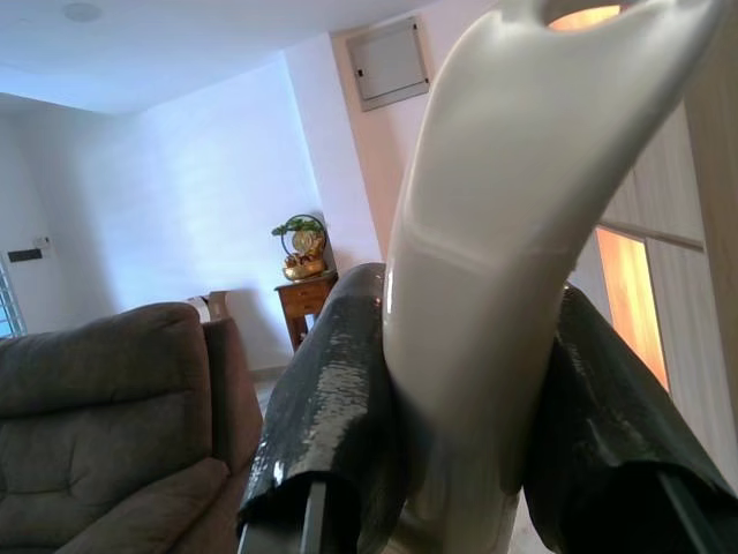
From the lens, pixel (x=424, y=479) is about 6.6 cm away.
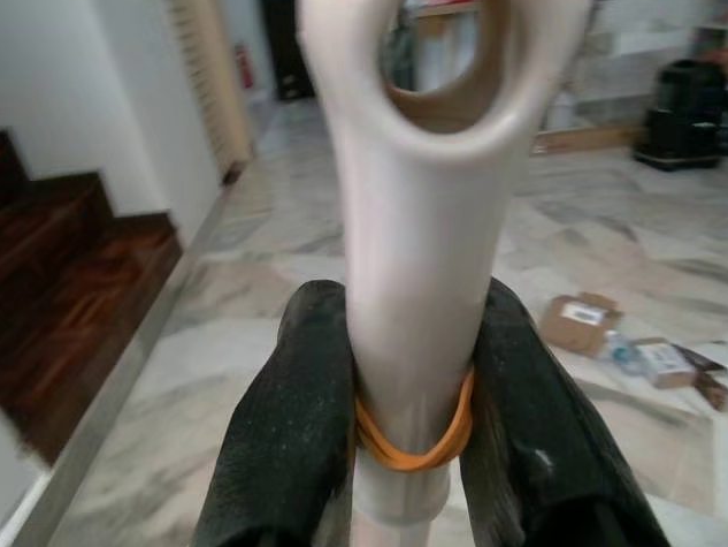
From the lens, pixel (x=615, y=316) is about 122.4 cm away.
